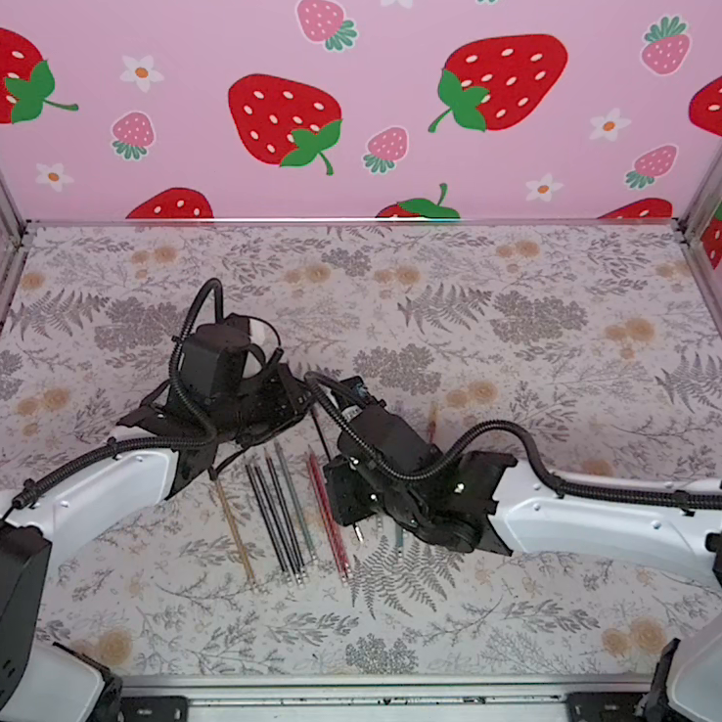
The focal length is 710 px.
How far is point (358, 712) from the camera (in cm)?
77.6
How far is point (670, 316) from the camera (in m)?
1.119
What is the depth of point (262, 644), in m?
0.818
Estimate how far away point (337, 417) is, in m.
0.634
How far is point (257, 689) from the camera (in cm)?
78.8
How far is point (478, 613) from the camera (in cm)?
83.9
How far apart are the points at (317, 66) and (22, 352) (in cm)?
61.4
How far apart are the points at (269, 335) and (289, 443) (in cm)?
18.5
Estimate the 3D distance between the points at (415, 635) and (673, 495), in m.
0.425
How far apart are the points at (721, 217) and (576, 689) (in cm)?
81.5
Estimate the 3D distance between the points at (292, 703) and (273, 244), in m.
0.690
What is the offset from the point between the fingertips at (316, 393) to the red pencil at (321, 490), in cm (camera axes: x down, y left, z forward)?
13.3, -0.6, 4.7
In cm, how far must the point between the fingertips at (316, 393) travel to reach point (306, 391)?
1.3
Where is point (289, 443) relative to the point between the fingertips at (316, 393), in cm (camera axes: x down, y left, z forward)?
8.2, 3.8, 9.7
